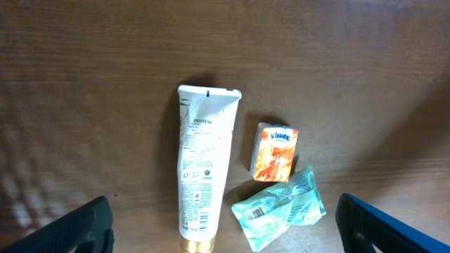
Must the jaws be moved left so they line up with the white tube near x=208, y=104? Answer yes or no. yes
Robot, is the small orange carton near x=275, y=140 under 40 centimetres from your finger tips? Answer yes or no. yes
Estimate the distance from the fingertips to the soft light green packet near x=286, y=204. Round it. Write numbers in words. twenty-four centimetres
In gripper-forward terms, how far away is the white tube near x=208, y=104 from the tips? Round it. Write numbers in words. eighteen centimetres
